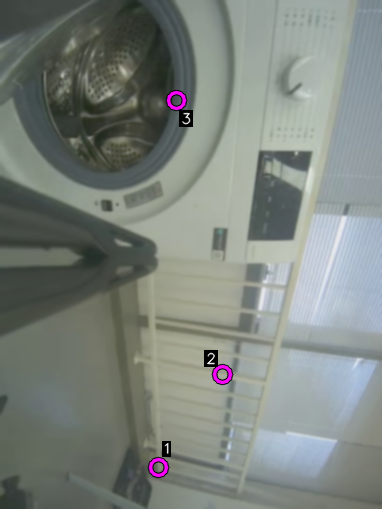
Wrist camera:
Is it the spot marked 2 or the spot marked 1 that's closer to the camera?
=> The spot marked 2 is the nearer one.
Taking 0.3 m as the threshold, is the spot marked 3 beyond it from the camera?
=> Yep.
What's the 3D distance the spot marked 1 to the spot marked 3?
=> It's about 2.32 m.
